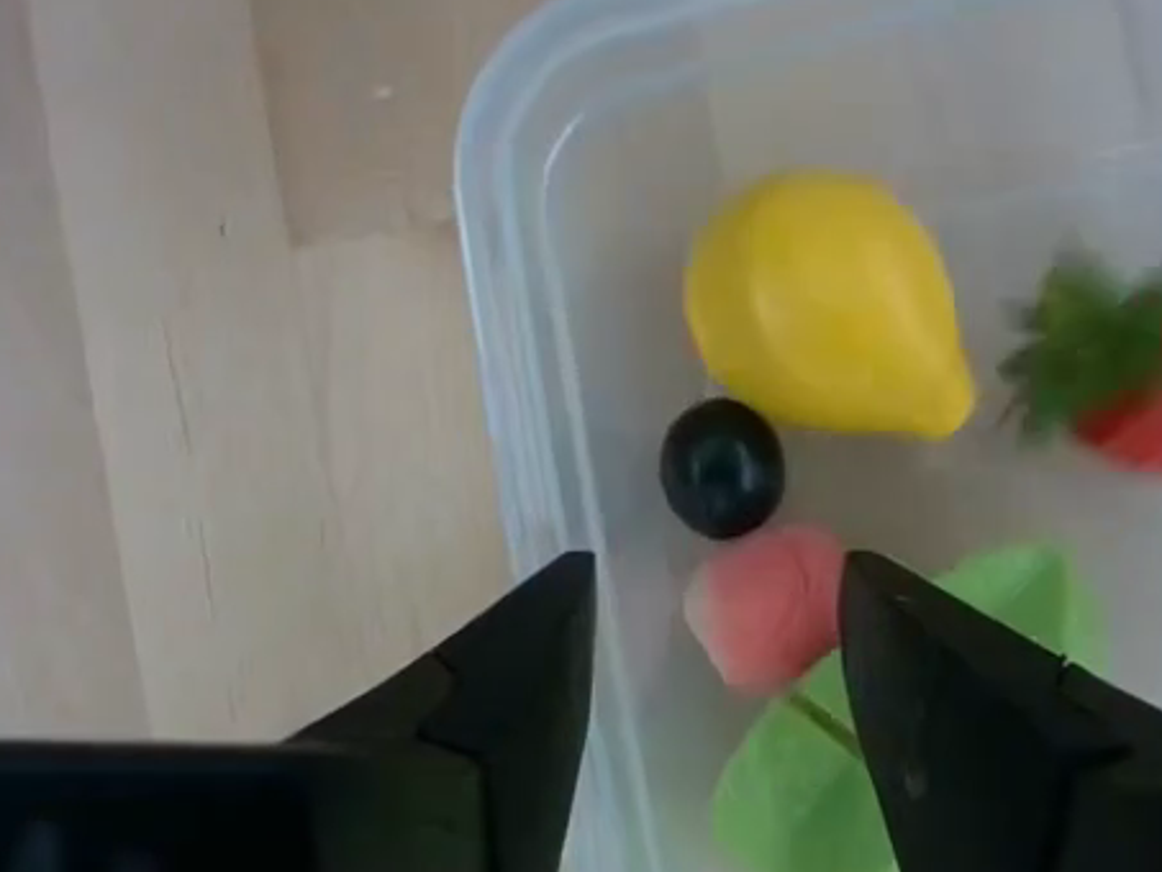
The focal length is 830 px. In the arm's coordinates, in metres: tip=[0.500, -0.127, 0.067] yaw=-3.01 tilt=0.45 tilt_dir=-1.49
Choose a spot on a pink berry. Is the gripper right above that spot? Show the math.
Pink berry: pixel (763, 609)
Going straight down, the gripper lands at: (675, 571)
Offset right in the image ≈ 0.012 m
Offset up in the image ≈ -0.005 m
Image right, in the arm's axes = (cos(yaw), sin(yaw)) = (cos(-3.01), sin(-3.01)) = (-0.991, -0.131)
Image up, in the arm's axes = (-sin(yaw), cos(yaw)) = (0.131, -0.991)
Move = offset right × image right + offset up × image up = 0.012 × (-0.991, -0.131) + (-0.005) × (0.131, -0.991) = (-0.013, 0.003) m
Goal = tip + move = (0.500, -0.127) + (-0.013, 0.003) = (0.487, -0.124) m
Length of the move = √((-0.013)² + 0.003²) = 0.013 m
Lined up (within 0.02 m)? 0.013 < 0.02, so yes
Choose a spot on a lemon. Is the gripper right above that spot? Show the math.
Lemon: pixel (824, 306)
Going straight down, the gripper lands at: (675, 571)
Offset right in the image ≈ 0.021 m
Offset up in the image ≈ 0.045 m
Image right, in the arm's axes = (cos(yaw), sin(yaw)) = (cos(-3.01), sin(-3.01)) = (-0.991, -0.131)
Image up, in the arm's axes = (-sin(yaw), cos(yaw)) = (0.131, -0.991)
Move = offset right × image right + offset up × image up = 0.021 × (-0.991, -0.131) + 0.045 × (0.131, -0.991) = (-0.015, -0.047) m
Goal = tip + move = (0.500, -0.127) + (-0.015, -0.047) = (0.485, -0.174) m
Length of the move = √((-0.015)² + (-0.047)²) = 0.049 m
Lined up (within 0.02 m)? 0.049 ≥ 0.02, so no
